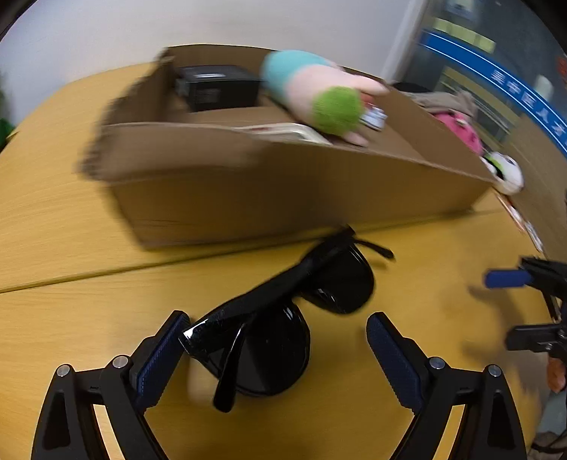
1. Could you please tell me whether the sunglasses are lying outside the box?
Yes, the sunglasses are on the table in front of the box.
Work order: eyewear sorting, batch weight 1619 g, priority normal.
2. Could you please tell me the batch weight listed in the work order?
The batch weight listed is 1619 g.
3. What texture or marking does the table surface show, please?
Light wood grain
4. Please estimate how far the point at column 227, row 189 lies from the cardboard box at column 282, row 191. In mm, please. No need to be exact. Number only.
27
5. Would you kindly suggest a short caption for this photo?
Black sunglasses within a gripper's reach
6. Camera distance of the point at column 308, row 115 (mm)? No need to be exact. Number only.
253
